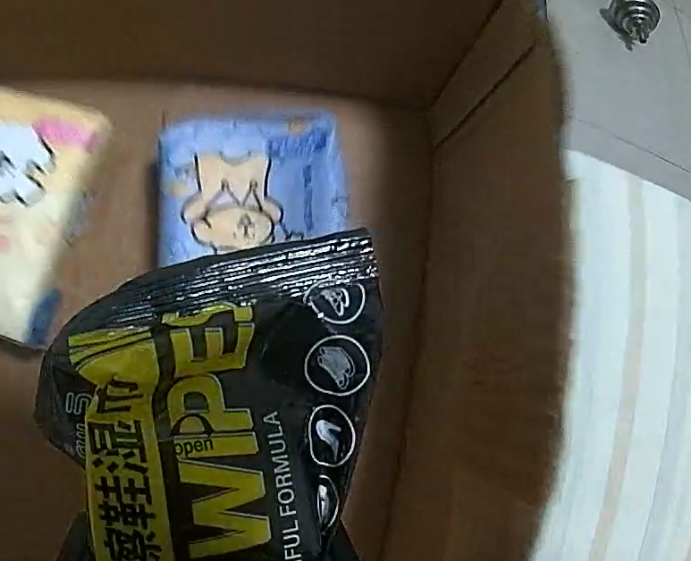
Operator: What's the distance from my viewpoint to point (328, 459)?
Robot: 9.7 cm
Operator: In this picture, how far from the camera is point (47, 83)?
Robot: 22.4 cm
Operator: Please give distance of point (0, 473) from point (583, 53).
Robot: 138.1 cm
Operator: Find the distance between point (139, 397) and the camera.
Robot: 9.0 cm
